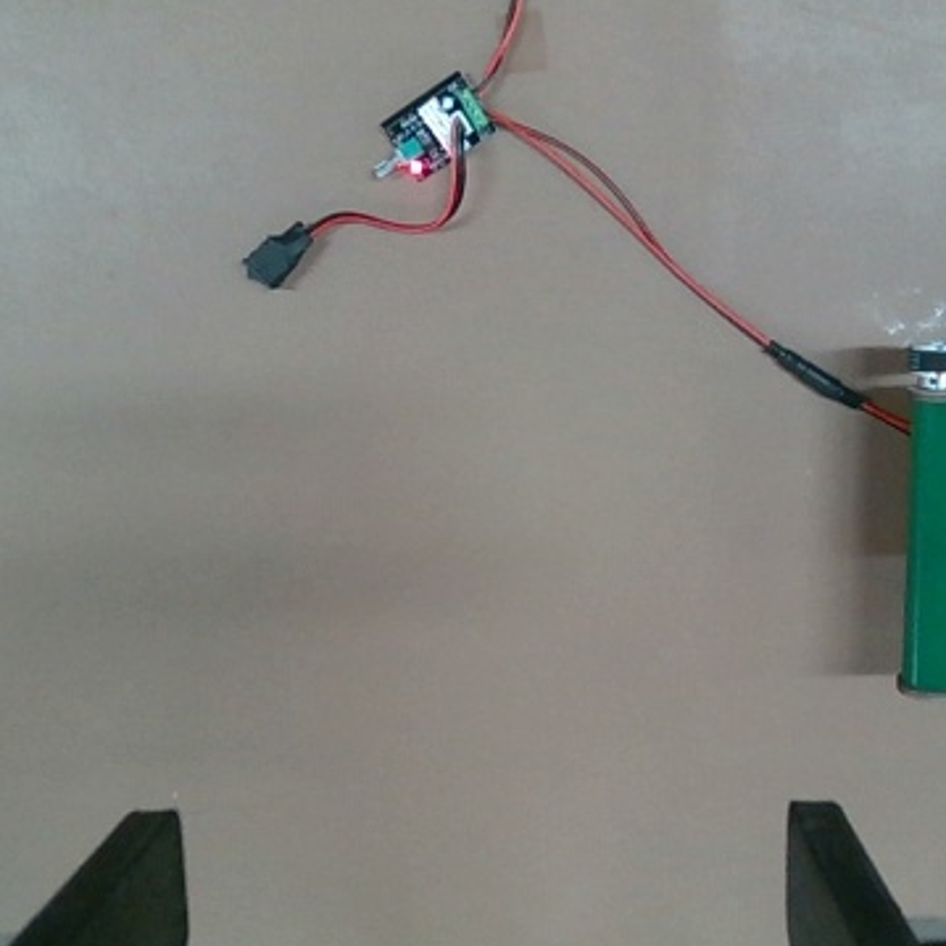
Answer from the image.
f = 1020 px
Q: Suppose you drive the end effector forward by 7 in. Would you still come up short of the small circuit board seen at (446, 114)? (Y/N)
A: Y.
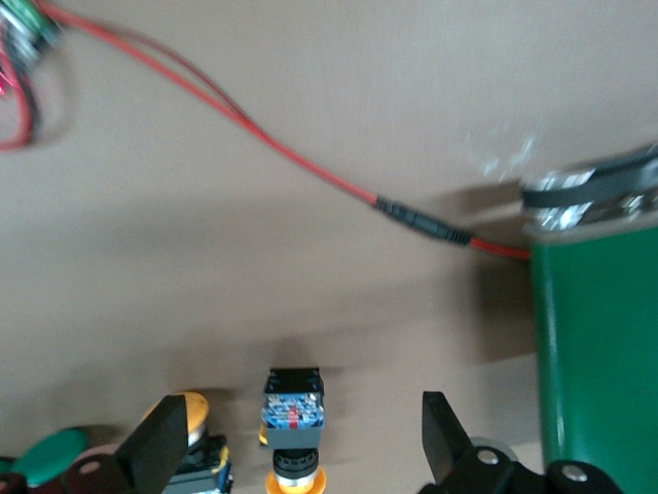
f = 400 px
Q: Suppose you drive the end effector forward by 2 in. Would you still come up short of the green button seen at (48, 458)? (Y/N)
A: Y.
